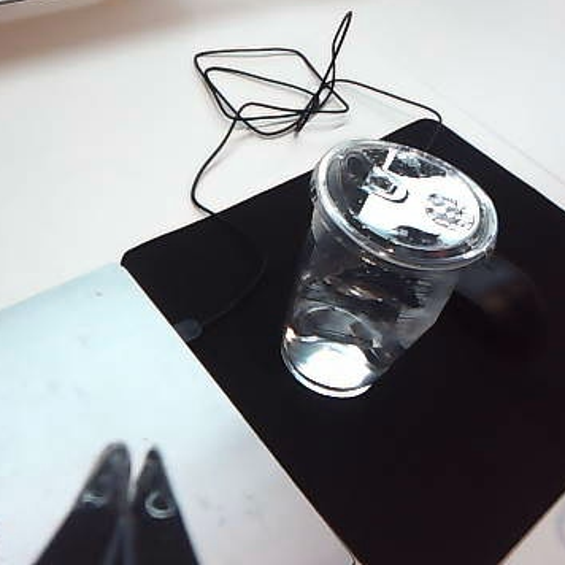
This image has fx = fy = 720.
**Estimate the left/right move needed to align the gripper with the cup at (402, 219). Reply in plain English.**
The side offset from the fingertips to the cup at (402, 219) works out to 10.4 centimeters right.

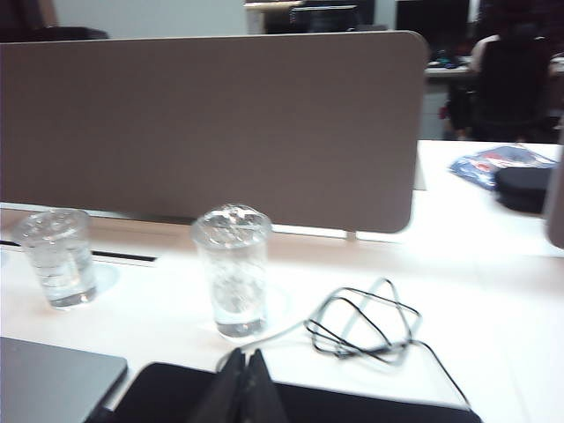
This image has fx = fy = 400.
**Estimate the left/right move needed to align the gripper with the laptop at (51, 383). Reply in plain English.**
The side offset from the fingertips to the laptop at (51, 383) works out to 24.4 centimeters left.

